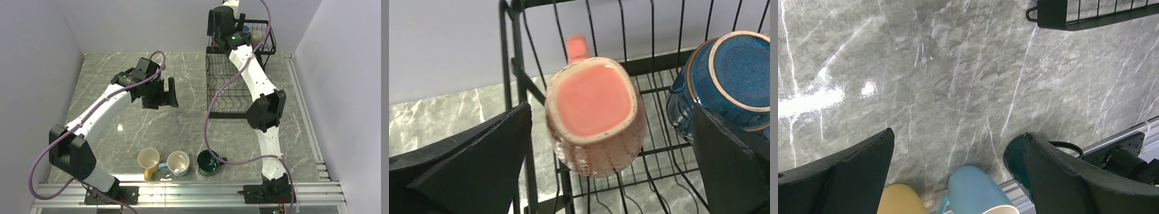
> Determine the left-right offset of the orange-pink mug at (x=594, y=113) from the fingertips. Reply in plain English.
0.3 in to the left to line up with the orange-pink mug at (x=594, y=113).
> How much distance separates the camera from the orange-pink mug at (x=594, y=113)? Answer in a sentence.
Its depth is about 5.5 in.
